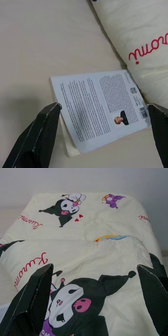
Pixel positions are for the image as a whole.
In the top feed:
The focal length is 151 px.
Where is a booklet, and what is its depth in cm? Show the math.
Pixel: (99, 105)
Endpoints: (87, 73), (116, 140)
Span in pixels = sqrt((116 - 87)^2 + (140 - 73)^2) = 73 px
Actual span: about 14.9 cm
Depth = focal length * actual span / span in pixels = 151 * 14.9 / 73 = 30.8 cm
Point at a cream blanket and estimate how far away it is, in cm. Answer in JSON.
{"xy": [160, 55], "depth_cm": 31.4}
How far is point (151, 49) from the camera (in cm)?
31.8
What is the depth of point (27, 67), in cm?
27.9
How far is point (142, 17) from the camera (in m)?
0.317
